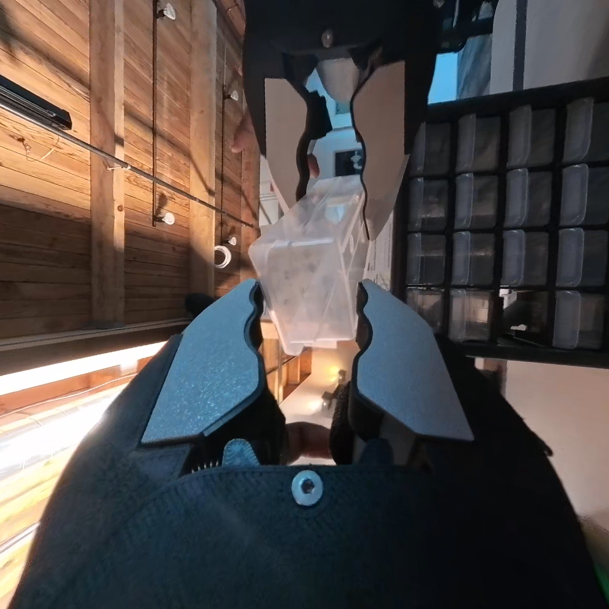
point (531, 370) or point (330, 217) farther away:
point (531, 370)
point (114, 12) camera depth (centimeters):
225.9
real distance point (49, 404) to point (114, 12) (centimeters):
309.7
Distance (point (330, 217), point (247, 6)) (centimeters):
11.6
